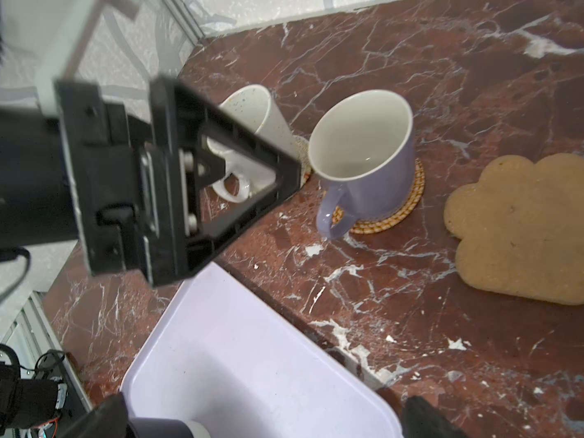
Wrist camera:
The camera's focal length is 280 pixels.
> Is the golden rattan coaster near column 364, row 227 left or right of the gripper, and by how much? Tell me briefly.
Around 11.7 cm right.
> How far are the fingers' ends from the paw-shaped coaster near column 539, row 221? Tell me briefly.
approx 27.3 cm
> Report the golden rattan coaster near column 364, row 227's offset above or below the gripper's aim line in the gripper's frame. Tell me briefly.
You'd move 2.9 cm down.
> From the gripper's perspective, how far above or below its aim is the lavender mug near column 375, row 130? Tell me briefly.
6.0 cm up in the tool frame.
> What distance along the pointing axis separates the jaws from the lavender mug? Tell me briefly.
23.9 cm or so.
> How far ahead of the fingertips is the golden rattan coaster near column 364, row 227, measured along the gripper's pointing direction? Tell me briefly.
It's 21.5 cm.
